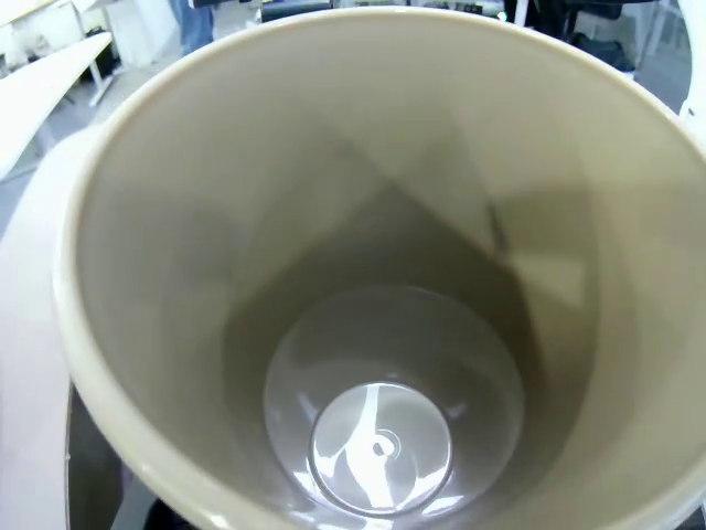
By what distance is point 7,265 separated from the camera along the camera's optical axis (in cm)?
25.6

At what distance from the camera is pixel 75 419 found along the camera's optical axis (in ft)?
0.498

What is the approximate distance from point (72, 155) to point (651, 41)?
11.940ft

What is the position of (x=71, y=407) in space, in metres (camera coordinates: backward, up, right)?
(-0.154, -0.067, -0.138)

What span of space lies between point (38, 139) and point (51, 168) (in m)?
0.232

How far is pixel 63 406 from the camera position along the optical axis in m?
0.183

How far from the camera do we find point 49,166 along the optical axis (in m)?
0.351

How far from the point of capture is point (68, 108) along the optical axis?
6.894 feet

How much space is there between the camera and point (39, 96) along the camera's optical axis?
0.553 meters

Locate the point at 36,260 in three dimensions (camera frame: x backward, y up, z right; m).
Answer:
(-0.259, 0.009, -0.263)

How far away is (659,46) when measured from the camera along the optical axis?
86.91 inches

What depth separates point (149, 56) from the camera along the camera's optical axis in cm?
235.5

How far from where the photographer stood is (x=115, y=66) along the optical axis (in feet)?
7.806

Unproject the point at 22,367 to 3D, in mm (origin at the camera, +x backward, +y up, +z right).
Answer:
(-197, -64, -221)

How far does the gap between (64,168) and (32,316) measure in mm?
205
